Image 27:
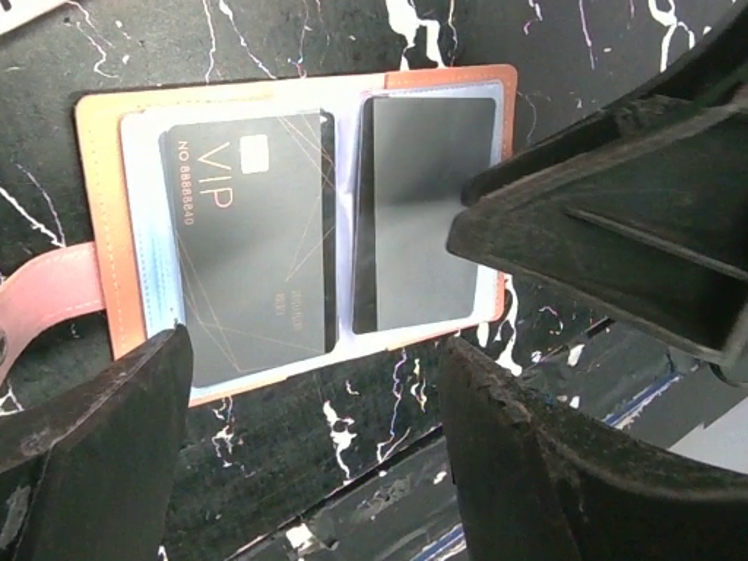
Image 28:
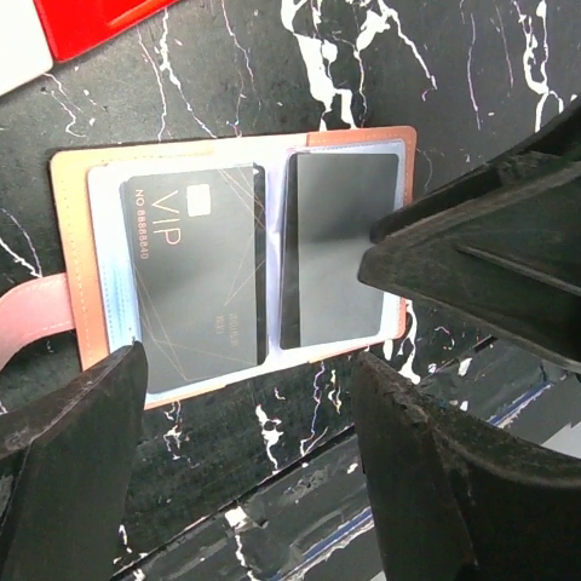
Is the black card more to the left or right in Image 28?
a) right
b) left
b
